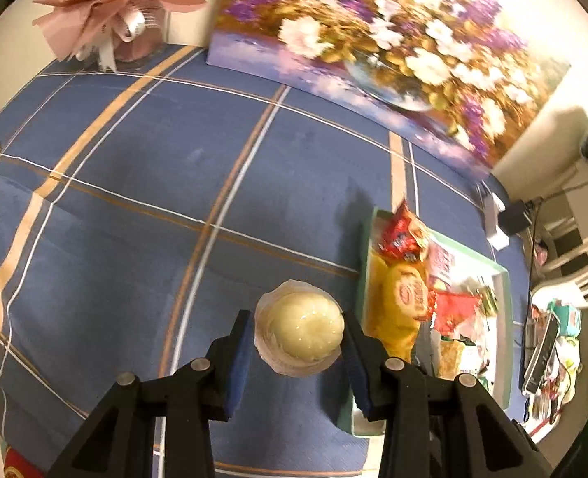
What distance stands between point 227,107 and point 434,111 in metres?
0.34

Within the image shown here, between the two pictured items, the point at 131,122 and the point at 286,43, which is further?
the point at 286,43

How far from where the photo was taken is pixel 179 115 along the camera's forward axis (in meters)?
0.29

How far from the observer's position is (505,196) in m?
0.49

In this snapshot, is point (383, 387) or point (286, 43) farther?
point (286, 43)

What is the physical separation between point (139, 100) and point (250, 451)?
1.473 ft

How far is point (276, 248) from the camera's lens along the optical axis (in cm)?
24.6

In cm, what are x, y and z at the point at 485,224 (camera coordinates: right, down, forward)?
(37.6, -3.4, 39.4)

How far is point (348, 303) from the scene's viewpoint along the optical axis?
0.796 ft

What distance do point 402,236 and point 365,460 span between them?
231 mm

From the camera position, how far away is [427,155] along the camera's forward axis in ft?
1.36

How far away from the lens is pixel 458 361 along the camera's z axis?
12.1 cm

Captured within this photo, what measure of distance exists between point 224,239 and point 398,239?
0.17 m

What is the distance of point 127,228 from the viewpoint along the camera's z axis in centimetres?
20.9

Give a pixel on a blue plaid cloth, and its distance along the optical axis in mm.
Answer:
[130, 216], 215 mm

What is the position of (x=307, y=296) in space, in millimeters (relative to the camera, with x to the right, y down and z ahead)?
(5, 23, 100)

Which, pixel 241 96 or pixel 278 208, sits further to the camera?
pixel 241 96

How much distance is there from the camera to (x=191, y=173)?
25.5 cm
